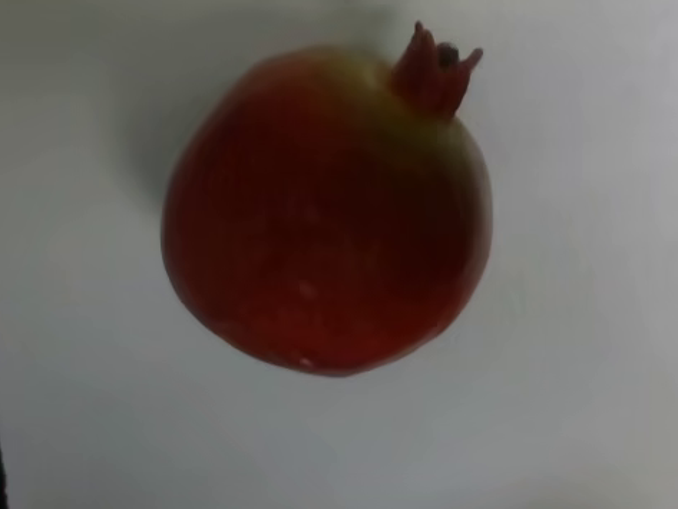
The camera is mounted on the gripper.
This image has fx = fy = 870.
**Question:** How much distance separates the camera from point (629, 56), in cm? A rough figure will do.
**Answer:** About 23 cm

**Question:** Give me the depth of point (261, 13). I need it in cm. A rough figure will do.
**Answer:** About 23 cm

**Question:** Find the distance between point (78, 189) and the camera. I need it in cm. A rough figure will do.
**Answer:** About 25 cm

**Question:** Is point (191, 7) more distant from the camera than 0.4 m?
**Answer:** No

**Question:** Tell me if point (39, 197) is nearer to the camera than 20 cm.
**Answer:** No

